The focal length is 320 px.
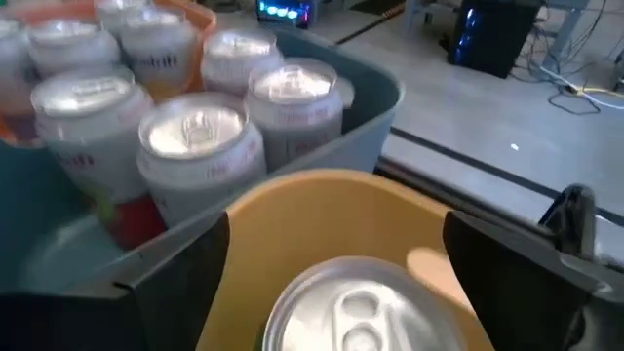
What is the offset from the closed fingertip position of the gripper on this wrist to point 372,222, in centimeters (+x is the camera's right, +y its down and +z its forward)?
(2.0, 0.4, 4.6)

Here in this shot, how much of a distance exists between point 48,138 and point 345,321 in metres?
0.18

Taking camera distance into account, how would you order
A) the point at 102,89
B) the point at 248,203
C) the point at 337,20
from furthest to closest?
the point at 337,20 > the point at 102,89 > the point at 248,203

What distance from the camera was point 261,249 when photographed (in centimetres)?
14.3

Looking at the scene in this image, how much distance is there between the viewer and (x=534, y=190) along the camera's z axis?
4.867 feet

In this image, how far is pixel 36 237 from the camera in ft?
0.76

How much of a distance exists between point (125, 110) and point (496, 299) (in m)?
0.20

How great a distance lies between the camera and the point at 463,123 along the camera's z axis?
6.123 ft

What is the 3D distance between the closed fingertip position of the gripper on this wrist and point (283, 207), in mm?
43

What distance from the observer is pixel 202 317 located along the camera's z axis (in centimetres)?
8.8

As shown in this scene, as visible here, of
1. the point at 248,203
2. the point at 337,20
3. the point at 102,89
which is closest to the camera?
the point at 248,203

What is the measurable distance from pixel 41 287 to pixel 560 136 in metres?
2.25

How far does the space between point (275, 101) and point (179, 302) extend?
0.13 meters

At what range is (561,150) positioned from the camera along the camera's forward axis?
1690 mm

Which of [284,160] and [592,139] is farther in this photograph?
[592,139]

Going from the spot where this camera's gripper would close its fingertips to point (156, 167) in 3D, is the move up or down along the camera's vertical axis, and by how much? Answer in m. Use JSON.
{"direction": "up", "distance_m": 0.023}

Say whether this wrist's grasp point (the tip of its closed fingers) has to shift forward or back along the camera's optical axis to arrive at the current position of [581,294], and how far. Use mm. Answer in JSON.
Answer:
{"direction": "back", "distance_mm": 48}

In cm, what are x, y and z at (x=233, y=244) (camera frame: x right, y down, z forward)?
(-3.2, 2.8, 13.0)

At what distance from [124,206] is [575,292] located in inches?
8.68

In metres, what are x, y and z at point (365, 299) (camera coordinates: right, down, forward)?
(0.022, 0.051, 0.131)

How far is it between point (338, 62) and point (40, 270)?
275 mm

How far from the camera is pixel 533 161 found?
1622 mm

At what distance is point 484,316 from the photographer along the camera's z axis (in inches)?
3.61

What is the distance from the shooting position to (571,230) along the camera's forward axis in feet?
0.75

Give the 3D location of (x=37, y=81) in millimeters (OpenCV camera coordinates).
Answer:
(-234, -81, 269)

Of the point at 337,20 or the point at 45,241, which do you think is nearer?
the point at 45,241

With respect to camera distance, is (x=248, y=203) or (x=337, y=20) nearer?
(x=248, y=203)
